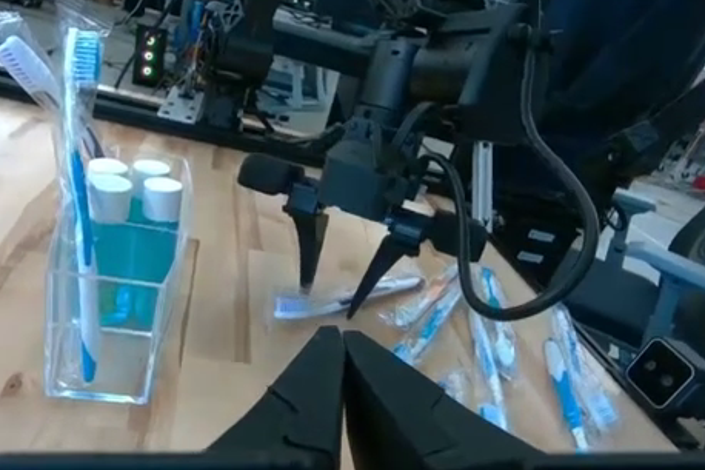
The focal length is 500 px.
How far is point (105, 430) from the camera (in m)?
0.235
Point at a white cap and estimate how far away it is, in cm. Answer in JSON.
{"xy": [163, 188], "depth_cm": 25.4}
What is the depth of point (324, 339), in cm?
10.0
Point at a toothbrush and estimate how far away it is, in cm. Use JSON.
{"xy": [26, 70], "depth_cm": 22.8}
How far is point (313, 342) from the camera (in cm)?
9.8
